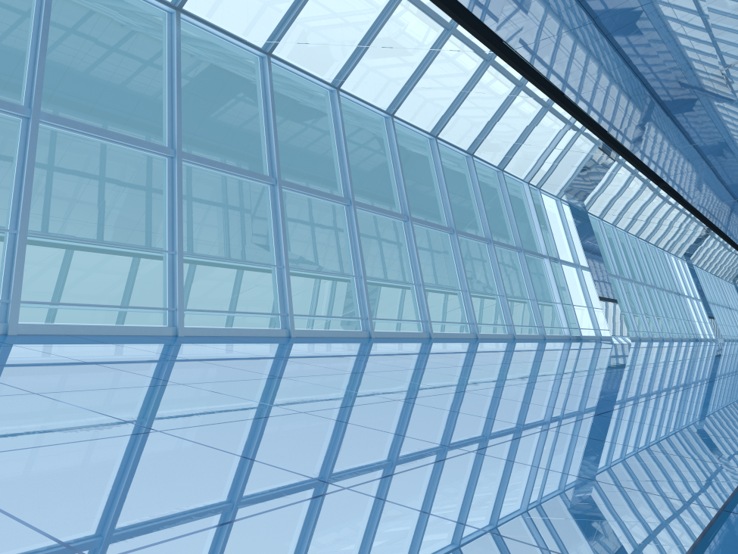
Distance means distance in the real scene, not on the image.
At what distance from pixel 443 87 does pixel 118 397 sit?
24.6 ft

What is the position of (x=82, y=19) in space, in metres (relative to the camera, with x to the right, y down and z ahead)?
(-26.49, -22.82, 54.94)

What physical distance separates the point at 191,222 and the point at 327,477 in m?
51.7

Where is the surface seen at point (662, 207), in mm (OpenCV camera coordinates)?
(8226, -1881, 18270)

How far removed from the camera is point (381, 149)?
4371 cm

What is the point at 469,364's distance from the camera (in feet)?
26.2

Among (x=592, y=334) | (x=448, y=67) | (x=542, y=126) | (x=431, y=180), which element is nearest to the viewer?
(x=448, y=67)

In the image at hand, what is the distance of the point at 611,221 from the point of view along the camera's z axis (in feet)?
87.3

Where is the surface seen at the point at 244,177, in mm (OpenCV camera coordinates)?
(-1883, -1445, 9682)

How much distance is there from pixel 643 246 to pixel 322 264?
2716 centimetres

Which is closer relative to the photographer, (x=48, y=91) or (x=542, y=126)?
(x=542, y=126)

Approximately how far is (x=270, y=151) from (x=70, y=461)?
27.0ft

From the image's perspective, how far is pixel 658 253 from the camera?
3515 cm

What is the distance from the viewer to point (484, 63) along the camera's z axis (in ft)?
26.2

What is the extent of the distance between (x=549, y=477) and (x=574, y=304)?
1788cm

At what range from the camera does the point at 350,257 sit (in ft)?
141

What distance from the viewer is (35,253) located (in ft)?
184

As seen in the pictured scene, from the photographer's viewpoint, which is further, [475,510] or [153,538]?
[475,510]

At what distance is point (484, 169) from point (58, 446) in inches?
1560

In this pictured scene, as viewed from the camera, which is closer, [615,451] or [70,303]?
[615,451]

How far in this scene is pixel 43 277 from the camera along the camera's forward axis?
55.8 metres

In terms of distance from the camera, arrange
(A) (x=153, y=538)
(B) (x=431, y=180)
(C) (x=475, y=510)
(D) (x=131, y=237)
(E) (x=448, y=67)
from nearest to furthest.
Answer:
1. (A) (x=153, y=538)
2. (C) (x=475, y=510)
3. (E) (x=448, y=67)
4. (B) (x=431, y=180)
5. (D) (x=131, y=237)

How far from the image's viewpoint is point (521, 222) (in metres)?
39.2
